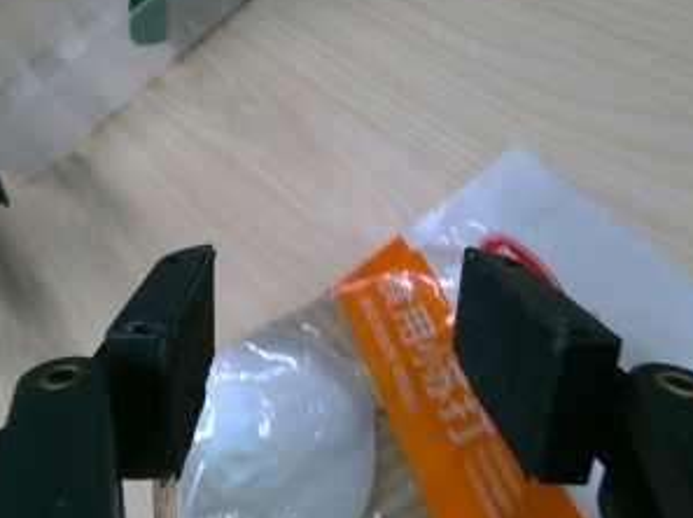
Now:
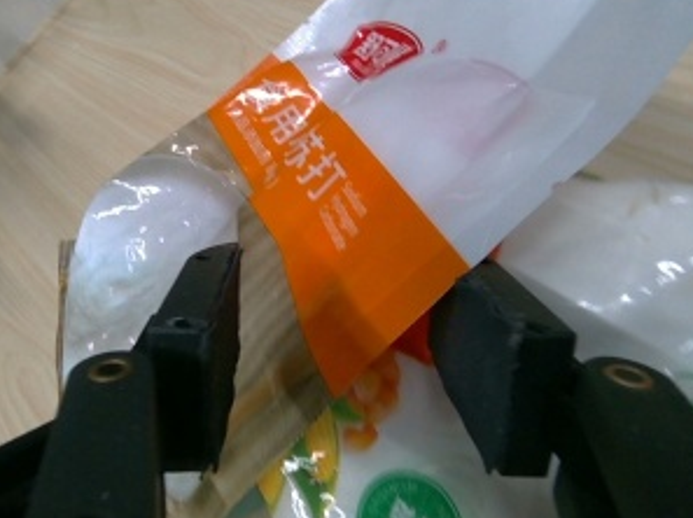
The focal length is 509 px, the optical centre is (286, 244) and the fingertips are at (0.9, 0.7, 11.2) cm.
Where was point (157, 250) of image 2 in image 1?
[280, 429]
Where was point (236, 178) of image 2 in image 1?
[361, 370]
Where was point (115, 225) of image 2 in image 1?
[239, 391]
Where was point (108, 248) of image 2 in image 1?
[231, 415]
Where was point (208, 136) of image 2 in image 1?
[337, 319]
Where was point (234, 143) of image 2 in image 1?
[362, 333]
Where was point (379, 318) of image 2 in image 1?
out of view
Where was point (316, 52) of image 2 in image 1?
[443, 247]
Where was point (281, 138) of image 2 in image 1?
[409, 339]
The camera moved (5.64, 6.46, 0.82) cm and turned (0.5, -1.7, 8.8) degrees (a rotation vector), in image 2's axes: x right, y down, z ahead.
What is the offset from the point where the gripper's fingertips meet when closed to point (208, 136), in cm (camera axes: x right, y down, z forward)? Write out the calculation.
Same point in image 1: (337, 319)
Lens distortion: small
Corrected for the turn = (337, 319) rotated by (-0.5, 1.7, -8.8) degrees = (364, 314)
Parallax in y = 314 − 136 = 178 px
Pixels from centre = 314 − 244 = 70 px
Depth = (focal length × move down − pixels from centre × move ahead) / parallax = (509 × 6.46 − 70 × 0.82) / 178 = (3288.14 − 57.4) / 178 = 3230.74 / 178 = 18.2 cm
Right of the camera = (x − centre x) × depth / focal length = (208 − 286) × 18.2 / 509 = -2.8 cm
Down from the camera = (y − centre y) × depth / focal length = (136 − 244) × 18.2 / 509 = -3.9 cm
From the fingertips = (right, down, depth) − fingertips = (-2.8, -3.9, 18.2) − (0.9, 0.7, 11.2) = (-3.7, -4.6, 7.0) cm
Between the fingers? no
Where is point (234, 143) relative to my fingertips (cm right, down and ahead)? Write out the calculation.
Same point in image 1: (362, 333)
Lens distortion: small
Corrected for the turn = (362, 333) rotated by (-0.5, 1.7, -8.8) degrees = (391, 324)
Parallax in y = 324 − 143 = 181 px
Pixels from centre = 324 − 244 = 80 px
Depth = (focal length × move down − pixels from centre × move ahead) / parallax = (509 × 6.46 − 80 × 0.82) / 181 = (3288.14 − 65.6) / 181 = 3222.54 / 181 = 17.8 cm
Right of the camera = (x − centre x) × depth / focal length = (234 − 286) × 17.8 / 509 = -1.8 cm
Down from the camera = (y − centre y) × depth / focal length = (143 − 244) × 17.8 / 509 = -3.5 cm
From the fingertips = (right, down, depth) − fingertips = (-1.8, -3.5, 17.8) − (0.9, 0.7, 11.2) = (-2.7, -4.2, 6.6) cm
Between the fingers? no
